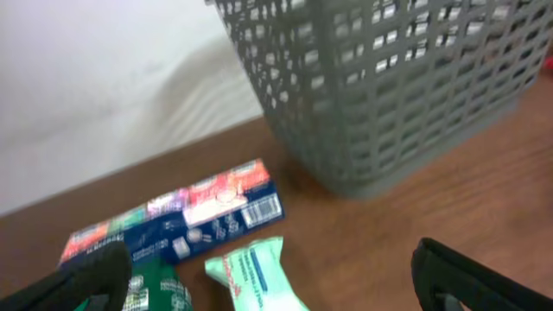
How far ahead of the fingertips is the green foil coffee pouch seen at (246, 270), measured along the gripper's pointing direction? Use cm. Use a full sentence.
In the pointing direction, the distance still to close between the jaws and the green foil coffee pouch seen at (246, 270) is 11.5 cm.

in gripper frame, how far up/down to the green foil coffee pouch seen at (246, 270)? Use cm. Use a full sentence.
The up/down offset of the green foil coffee pouch seen at (246, 270) from the tool axis, in the gripper's frame, is 13.7 cm down.

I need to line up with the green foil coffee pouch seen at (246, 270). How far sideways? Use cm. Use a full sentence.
The horizontal offset in the image from the tool tip to the green foil coffee pouch seen at (246, 270) is 2.7 cm to the left.

